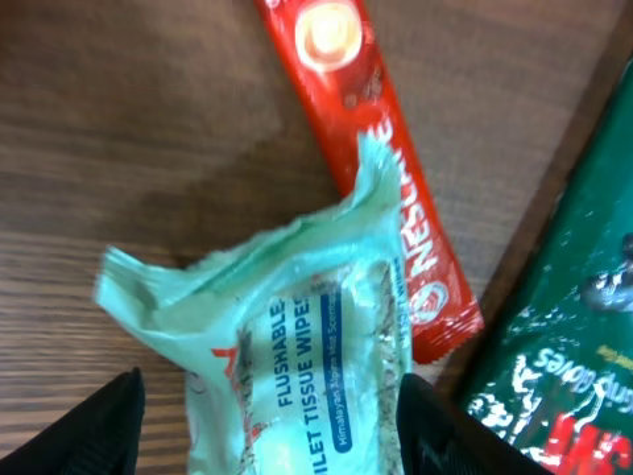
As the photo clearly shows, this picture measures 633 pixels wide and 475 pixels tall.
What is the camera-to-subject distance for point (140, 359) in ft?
0.374

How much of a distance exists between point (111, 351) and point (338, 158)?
0.082 m

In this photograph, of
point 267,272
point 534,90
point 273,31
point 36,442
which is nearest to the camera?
point 36,442

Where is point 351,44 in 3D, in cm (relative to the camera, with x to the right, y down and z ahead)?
(0.9, -5.1, 11.4)

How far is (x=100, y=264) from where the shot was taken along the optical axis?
0.348 ft

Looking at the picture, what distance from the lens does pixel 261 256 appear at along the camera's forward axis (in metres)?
0.089

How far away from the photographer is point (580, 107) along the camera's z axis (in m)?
0.166

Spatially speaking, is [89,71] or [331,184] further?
[331,184]

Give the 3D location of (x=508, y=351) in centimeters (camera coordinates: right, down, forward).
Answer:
(6.7, 4.0, 15.9)

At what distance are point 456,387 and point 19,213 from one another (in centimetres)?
15.4

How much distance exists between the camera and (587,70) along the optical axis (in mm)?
164

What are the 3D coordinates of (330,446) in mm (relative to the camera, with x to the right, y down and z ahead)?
(3, 50, 102)

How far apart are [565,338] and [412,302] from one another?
0.067 metres

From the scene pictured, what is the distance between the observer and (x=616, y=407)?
18.2 centimetres

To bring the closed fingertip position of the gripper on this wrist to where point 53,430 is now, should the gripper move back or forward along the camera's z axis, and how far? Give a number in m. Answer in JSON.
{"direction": "back", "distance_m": 0.032}

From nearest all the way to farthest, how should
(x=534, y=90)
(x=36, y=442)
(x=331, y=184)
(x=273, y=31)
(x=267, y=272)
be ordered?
(x=36, y=442) < (x=267, y=272) < (x=273, y=31) < (x=331, y=184) < (x=534, y=90)

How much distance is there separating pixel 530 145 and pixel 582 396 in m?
0.097

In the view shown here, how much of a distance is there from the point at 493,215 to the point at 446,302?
3.8 centimetres

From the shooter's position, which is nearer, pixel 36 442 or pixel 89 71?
pixel 36 442

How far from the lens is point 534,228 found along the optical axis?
0.546 feet

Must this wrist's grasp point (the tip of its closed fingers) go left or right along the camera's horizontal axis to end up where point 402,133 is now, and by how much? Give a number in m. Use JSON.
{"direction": "right", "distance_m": 0.035}

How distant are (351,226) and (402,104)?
59mm

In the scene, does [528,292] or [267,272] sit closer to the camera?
[267,272]

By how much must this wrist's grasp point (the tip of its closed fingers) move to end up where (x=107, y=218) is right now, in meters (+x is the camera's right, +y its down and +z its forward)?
(-0.043, -0.039, 0.011)

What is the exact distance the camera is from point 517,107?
154 millimetres

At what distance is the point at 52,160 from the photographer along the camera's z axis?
0.097 meters

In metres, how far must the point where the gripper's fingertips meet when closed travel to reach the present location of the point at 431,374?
0.083
